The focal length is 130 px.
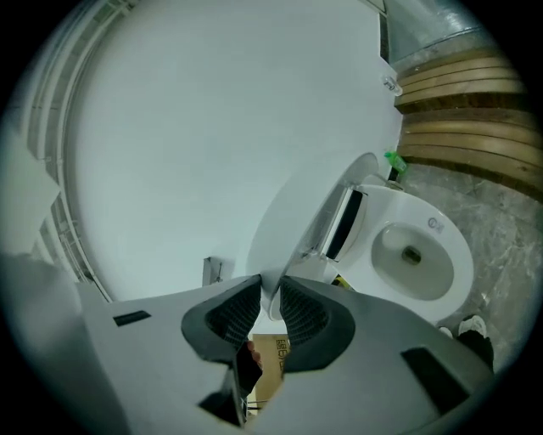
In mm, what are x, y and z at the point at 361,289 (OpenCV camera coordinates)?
(344, 284, 393)

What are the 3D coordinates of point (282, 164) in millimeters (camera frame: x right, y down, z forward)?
(53, -249, 603)

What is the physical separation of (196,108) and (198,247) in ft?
2.443

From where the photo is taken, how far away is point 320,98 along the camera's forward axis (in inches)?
19.78

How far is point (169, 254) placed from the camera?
67.4 centimetres

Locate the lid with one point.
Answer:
(297, 212)

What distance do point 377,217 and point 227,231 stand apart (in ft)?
2.269

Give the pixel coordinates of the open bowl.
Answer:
(415, 254)

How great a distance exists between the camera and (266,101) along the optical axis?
49.1cm

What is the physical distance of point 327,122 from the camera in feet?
1.805

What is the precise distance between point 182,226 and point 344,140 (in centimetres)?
100.9

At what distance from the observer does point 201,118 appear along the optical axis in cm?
48.0

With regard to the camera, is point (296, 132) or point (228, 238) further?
point (228, 238)

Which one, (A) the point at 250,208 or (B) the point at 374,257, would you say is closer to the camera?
(B) the point at 374,257

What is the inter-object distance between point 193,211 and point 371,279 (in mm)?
863

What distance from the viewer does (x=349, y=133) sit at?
1.890ft

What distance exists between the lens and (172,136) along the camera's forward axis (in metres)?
0.483

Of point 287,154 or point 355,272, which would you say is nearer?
point 355,272

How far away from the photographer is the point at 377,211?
38.6 cm
